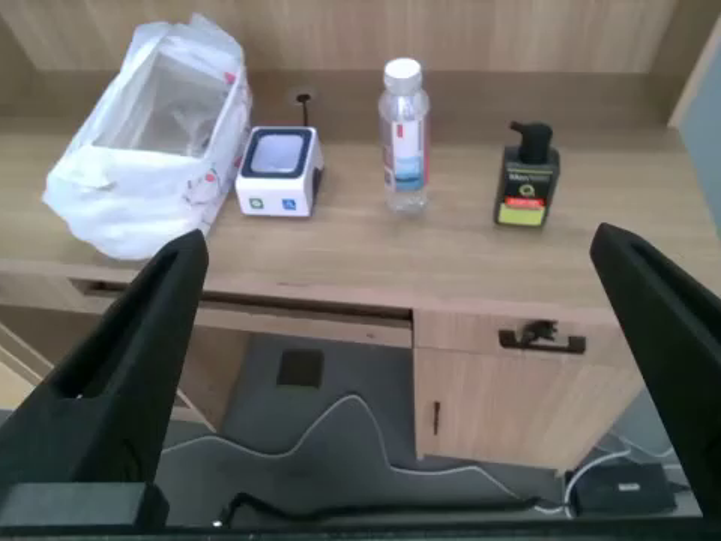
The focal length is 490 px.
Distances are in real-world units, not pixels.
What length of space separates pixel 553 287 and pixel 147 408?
559mm

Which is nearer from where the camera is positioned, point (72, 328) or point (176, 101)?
point (176, 101)

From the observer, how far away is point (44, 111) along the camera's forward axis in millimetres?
874

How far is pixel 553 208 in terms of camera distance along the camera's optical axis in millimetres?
648

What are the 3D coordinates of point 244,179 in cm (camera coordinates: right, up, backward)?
(-15.0, 11.8, -63.8)

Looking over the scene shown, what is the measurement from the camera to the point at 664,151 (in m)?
0.70

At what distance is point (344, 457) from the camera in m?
1.14

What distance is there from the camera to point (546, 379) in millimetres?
741

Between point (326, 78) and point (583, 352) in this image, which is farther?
point (326, 78)

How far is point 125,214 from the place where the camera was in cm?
59.4

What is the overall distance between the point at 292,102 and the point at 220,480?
854mm

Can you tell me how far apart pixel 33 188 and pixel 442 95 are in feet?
2.15

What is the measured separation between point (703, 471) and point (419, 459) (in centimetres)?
111.4

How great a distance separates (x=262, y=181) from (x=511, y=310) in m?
0.35

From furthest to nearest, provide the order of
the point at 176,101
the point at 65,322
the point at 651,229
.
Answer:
the point at 65,322 → the point at 176,101 → the point at 651,229

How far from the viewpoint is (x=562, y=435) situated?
0.92 m

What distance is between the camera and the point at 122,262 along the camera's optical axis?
643mm

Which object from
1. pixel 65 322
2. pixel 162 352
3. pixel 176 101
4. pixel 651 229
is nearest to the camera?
pixel 162 352

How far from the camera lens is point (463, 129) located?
0.75 m

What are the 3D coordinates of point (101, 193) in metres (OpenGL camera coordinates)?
(-0.303, 0.091, -0.573)

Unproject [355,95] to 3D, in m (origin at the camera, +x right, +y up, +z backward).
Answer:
(-0.008, 0.292, -0.820)

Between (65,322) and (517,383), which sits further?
(65,322)

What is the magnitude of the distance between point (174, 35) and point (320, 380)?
2.752ft
